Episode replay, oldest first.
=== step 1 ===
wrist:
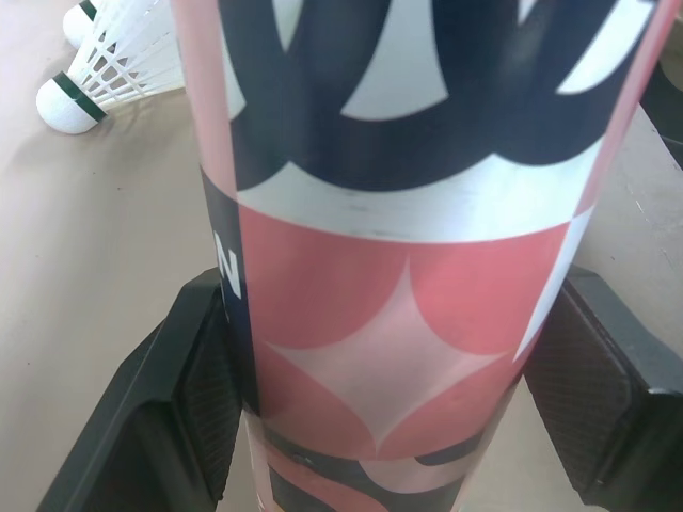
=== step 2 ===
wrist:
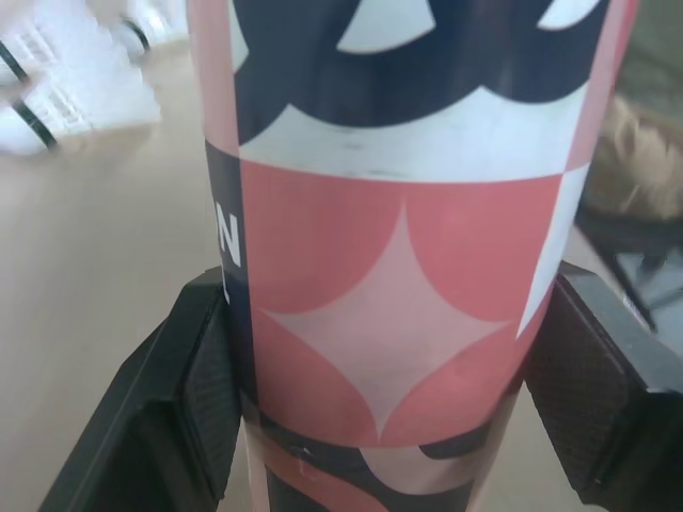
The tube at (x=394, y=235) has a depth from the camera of 5cm.
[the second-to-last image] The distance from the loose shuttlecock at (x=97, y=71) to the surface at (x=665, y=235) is 26cm.
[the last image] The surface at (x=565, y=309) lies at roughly 7cm from the camera.
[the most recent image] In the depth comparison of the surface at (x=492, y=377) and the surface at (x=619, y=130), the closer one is the surface at (x=492, y=377).
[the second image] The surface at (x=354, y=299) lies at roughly 5cm from the camera.
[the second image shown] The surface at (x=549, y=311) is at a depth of 7cm.
